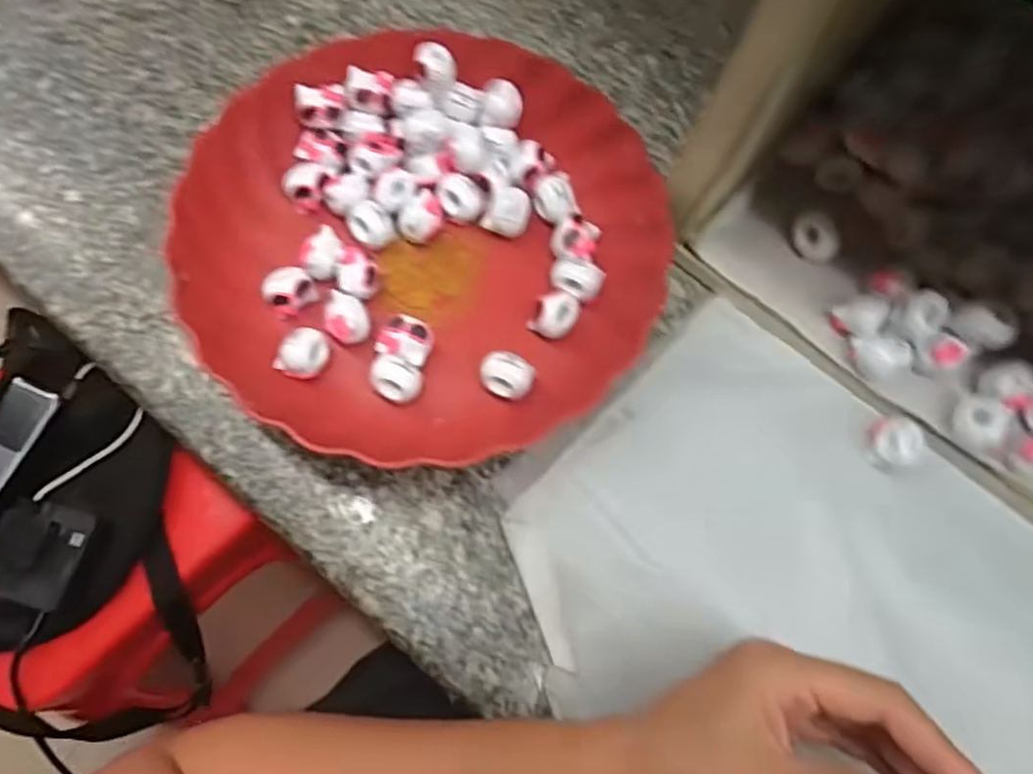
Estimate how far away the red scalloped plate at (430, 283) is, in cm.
35.2
